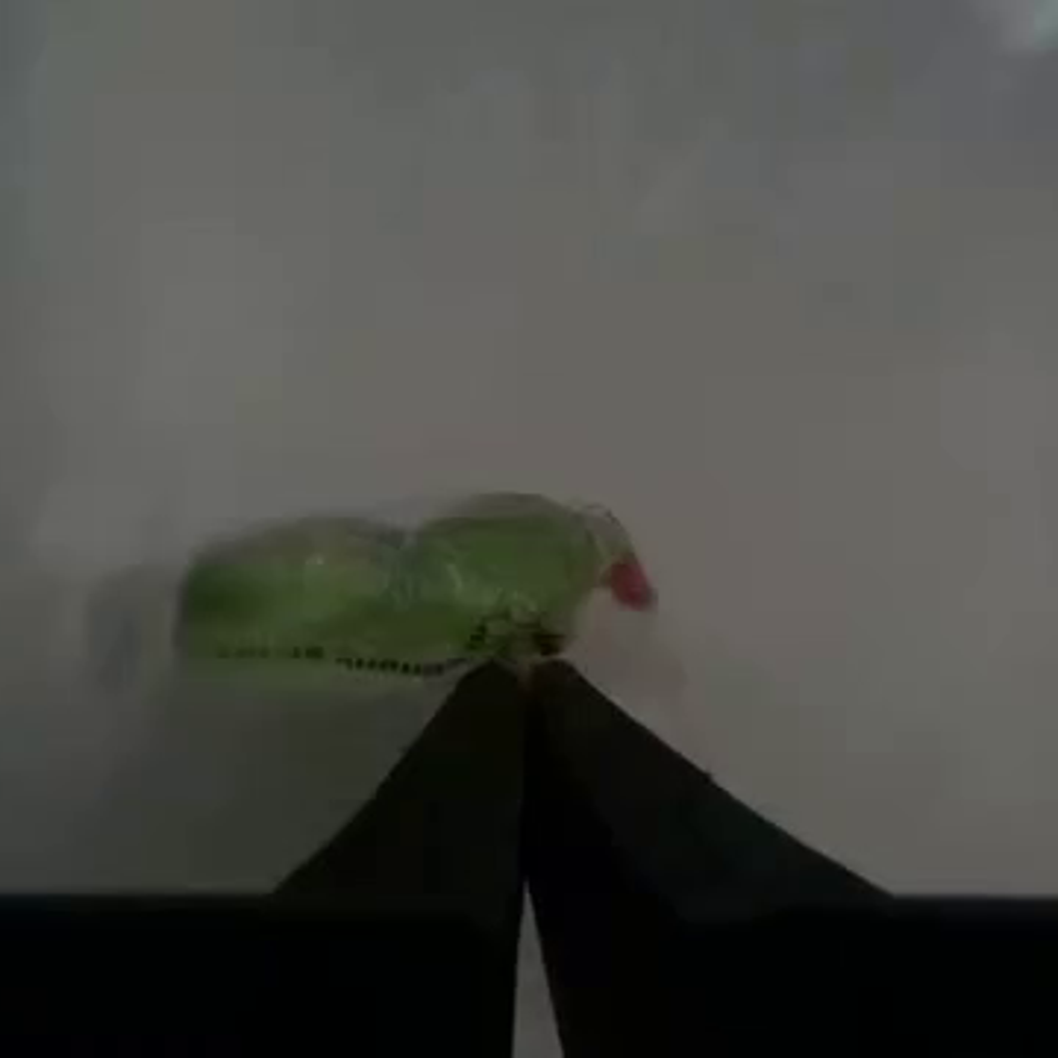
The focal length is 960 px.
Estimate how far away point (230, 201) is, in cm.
12.5
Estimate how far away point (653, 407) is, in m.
0.132
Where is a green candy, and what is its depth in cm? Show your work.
Position in the image: (398, 589)
Endpoints: (179, 622), (640, 567)
Apparent size = √((640 - 179)² + (622 - 567)²) = 464 px
True size ≈ 6.0 cm
Distance from the camera = focal length × true size / apparent size = 960 × 6.0 / 464 = 12.4 cm
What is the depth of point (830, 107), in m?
0.143
